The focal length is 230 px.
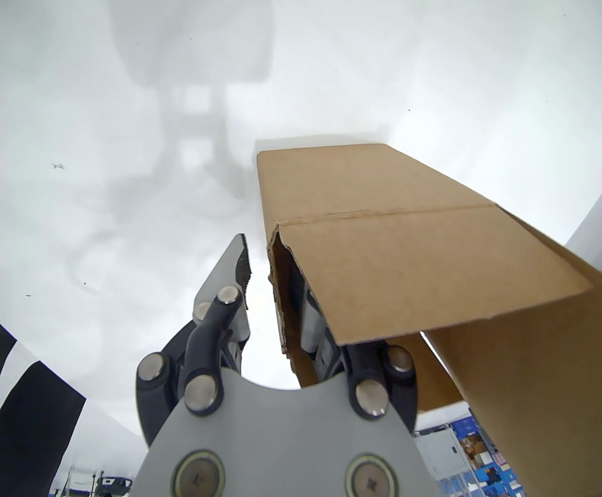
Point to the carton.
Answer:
(386,234)

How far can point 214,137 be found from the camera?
0.420ft

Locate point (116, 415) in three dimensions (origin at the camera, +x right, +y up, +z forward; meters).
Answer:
(-0.260, -0.258, 0.327)

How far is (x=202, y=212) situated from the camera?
15.5 centimetres

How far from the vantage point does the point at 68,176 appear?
0.420 feet

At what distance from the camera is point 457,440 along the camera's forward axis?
4135 mm

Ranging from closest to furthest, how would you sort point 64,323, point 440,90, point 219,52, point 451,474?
point 219,52
point 440,90
point 64,323
point 451,474

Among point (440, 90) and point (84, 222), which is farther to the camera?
point (84, 222)

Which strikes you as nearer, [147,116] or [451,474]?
[147,116]

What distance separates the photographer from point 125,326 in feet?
0.69

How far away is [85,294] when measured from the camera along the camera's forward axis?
18.3 centimetres

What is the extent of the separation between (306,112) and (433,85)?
3.07 inches

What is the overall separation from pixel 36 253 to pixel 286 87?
0.20 metres

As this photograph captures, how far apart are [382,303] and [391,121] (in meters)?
0.13

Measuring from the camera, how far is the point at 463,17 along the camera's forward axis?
0.10 metres

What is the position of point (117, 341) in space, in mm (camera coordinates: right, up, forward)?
(-172, -98, 223)

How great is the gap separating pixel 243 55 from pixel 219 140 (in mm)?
44

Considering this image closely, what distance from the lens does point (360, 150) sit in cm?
13.6
